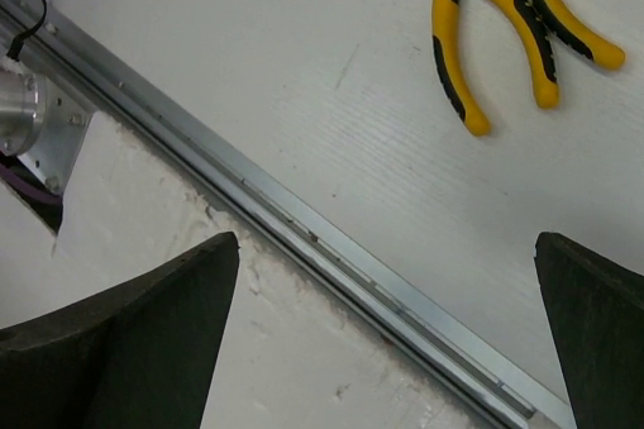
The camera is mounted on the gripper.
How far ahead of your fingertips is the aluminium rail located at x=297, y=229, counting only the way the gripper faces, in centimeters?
around 10.3 centimeters
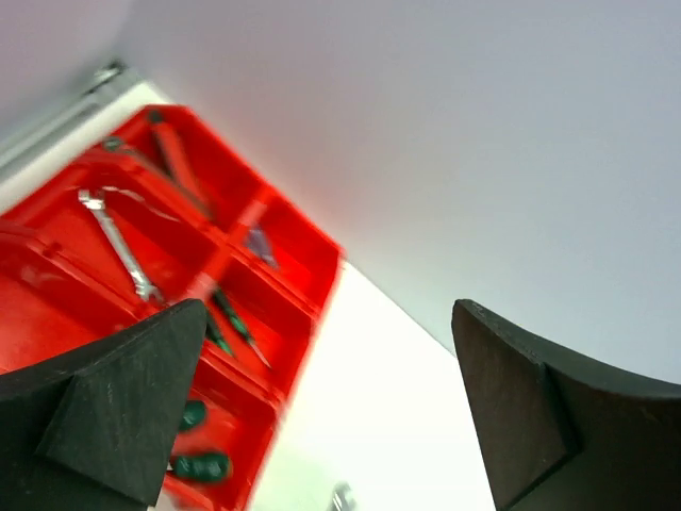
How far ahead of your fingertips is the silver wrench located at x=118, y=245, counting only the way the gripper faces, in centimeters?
around 23.7 centimeters
